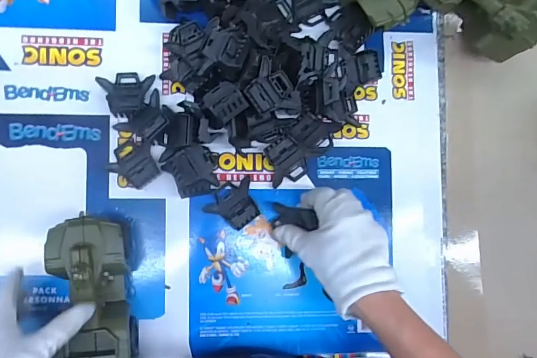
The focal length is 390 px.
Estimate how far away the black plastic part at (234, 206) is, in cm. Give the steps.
Endpoints: (202, 211), (249, 176)
Physical size: about 7.1 cm
Apparent size = sqrt((249 - 202)^2 + (211 - 176)^2) = 59 px
Depth = focal length * physical size / apparent size = 390 * 7.1 / 59 = 46.9 cm
